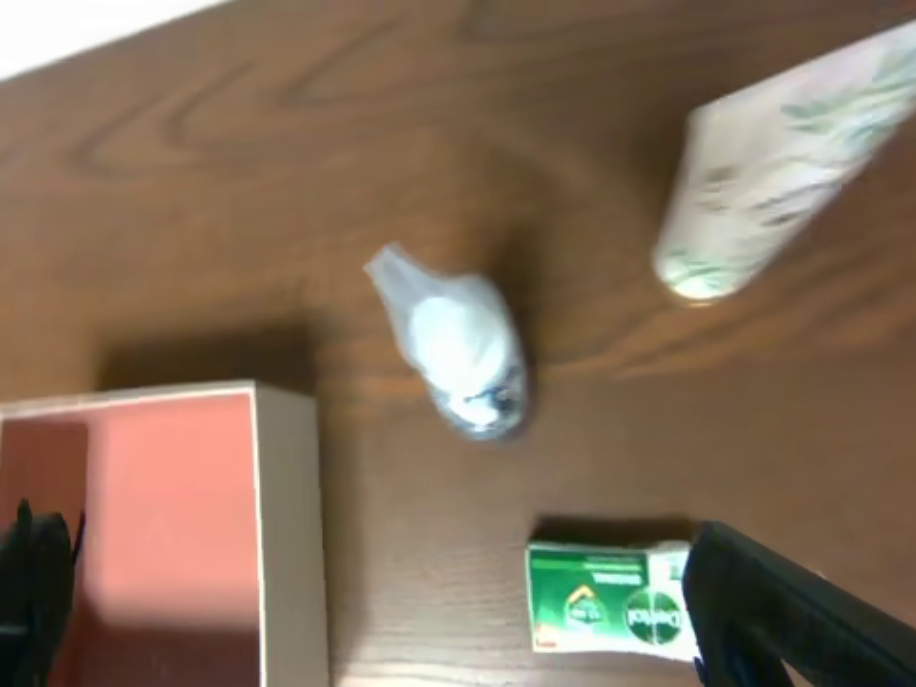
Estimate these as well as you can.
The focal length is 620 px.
Q1. You're looking through the wrist camera. How would you move to aim straight at the white Pantene tube @ (789, 136)?
(a) right by 0.128 m, down by 0.050 m
(b) right by 0.128 m, up by 0.050 m
(c) left by 0.128 m, down by 0.050 m
(d) left by 0.128 m, up by 0.050 m
A1. b

Q2. gripper axis vs the bottle @ (449, 315): inside 0.01 m?
(a) No
(b) Yes
A2. a

Q3. how far ahead along the gripper direction is the bottle @ (449, 315)
(a) 0.292 m
(b) 0.148 m
A3. b

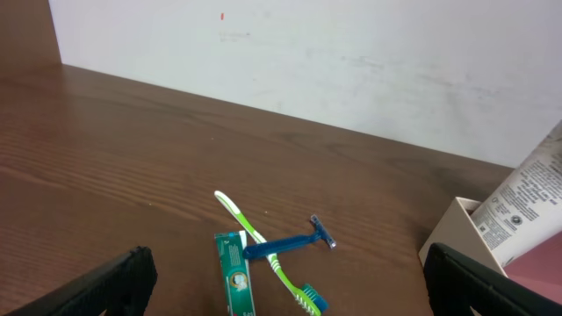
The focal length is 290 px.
Q4. You're looking through the wrist camera. How would you move to aim straight at the green toothbrush?
(a) right by 0.020 m, up by 0.154 m
(b) left by 0.020 m, up by 0.154 m
(c) right by 0.020 m, down by 0.154 m
(d) left by 0.020 m, down by 0.154 m
A4. c

Q5. how far ahead along the gripper direction is the green toothbrush
(a) 0.074 m
(b) 0.107 m
A5. b

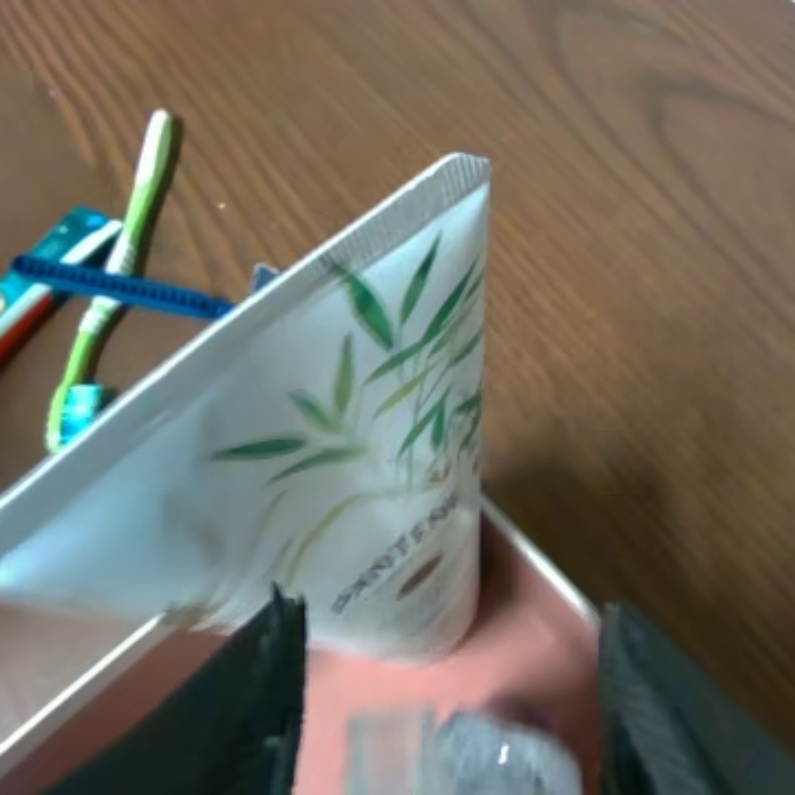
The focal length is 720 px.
Q6. You're looking through the wrist camera. How would you move to aim straight at the white Pantene tube?
(a) right by 0.024 m, down by 0.023 m
(b) left by 0.024 m, up by 0.023 m
(c) right by 0.024 m, up by 0.023 m
(d) left by 0.024 m, down by 0.023 m
A6. b

Q7. how far ahead along the gripper direction is the white Pantene tube
(a) 0.023 m
(b) 0.011 m
A7. b

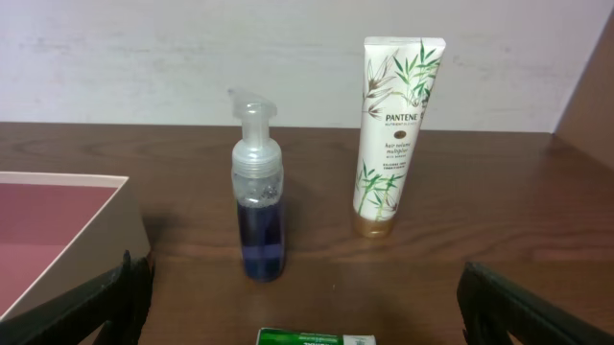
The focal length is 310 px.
Q8. how far ahead along the gripper direction is the bottle @ (256, 151)
(a) 0.019 m
(b) 0.038 m
(c) 0.077 m
(d) 0.158 m
A8. d

